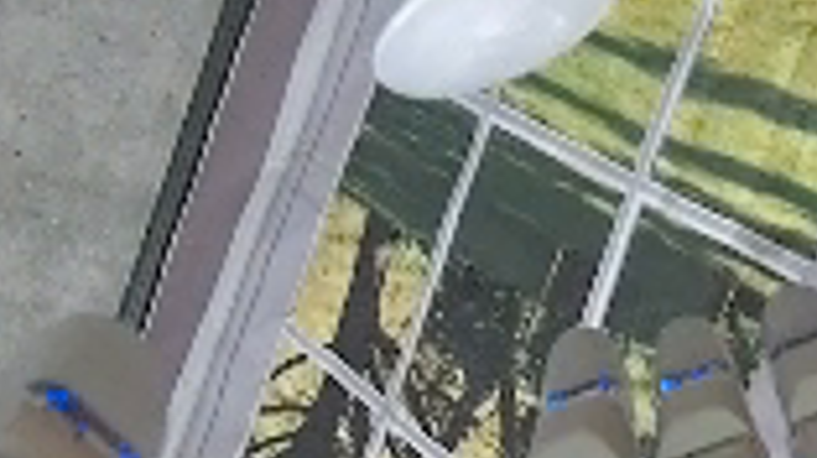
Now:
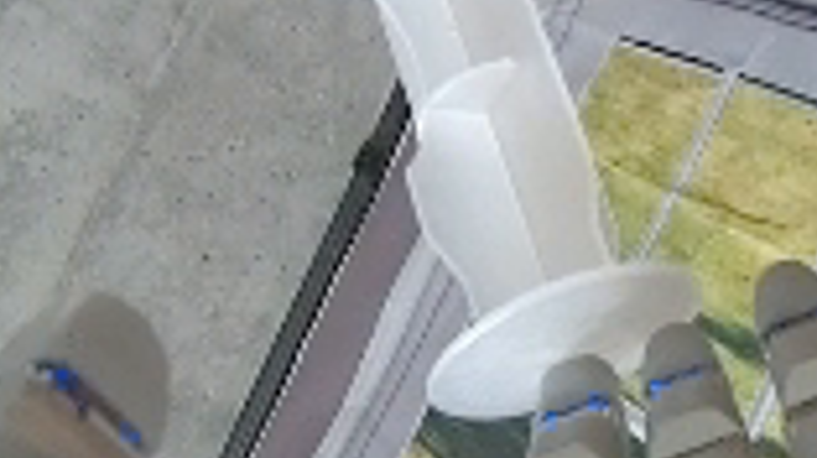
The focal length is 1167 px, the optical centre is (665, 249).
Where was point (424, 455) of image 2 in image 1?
[349, 204]
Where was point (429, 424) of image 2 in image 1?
[349, 173]
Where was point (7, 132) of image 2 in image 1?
out of view
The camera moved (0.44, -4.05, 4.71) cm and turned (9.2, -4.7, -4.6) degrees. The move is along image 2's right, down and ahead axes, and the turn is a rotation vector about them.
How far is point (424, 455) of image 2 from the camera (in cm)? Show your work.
Same point in image 1: (349, 204)
Lens distortion: small, but non-square pixels can throw off triangulation
Depth by eye ≈ 81.0 cm
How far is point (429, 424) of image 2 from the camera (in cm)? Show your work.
Same point in image 1: (349, 173)
Lens distortion: small, but non-square pixels can throw off triangulation
Depth by eye ≈ 81.9 cm
